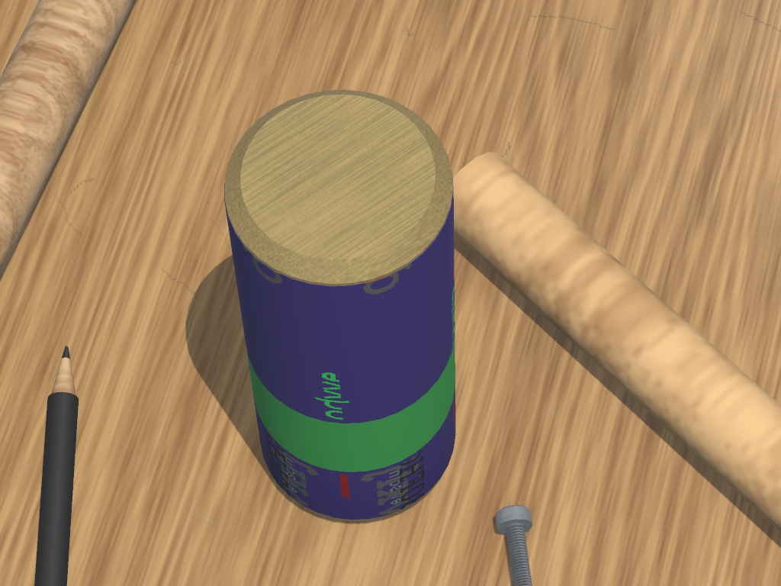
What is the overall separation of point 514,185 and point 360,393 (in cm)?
11.3

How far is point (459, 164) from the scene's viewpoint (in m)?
0.781

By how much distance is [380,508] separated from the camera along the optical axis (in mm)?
716

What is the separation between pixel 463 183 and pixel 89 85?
0.116 metres

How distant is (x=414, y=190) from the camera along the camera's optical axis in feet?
2.031

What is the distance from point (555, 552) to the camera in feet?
2.360

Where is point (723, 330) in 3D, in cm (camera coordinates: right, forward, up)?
(9.3, 75.2, -1.0)

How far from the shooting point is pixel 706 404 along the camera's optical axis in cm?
71.3

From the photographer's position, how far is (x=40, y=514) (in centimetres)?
72.1

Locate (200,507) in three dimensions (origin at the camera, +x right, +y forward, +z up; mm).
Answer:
(-51, 728, -58)

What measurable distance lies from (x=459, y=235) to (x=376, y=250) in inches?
5.74

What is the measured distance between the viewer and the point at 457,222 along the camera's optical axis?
0.751 meters

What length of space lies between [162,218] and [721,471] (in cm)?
17.8

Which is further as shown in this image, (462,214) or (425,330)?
(462,214)

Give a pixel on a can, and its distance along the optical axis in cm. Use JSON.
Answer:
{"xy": [347, 299], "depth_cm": 61.8}

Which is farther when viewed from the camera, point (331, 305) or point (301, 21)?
point (301, 21)

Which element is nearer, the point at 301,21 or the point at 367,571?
the point at 367,571

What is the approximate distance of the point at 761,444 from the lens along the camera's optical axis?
0.706 metres
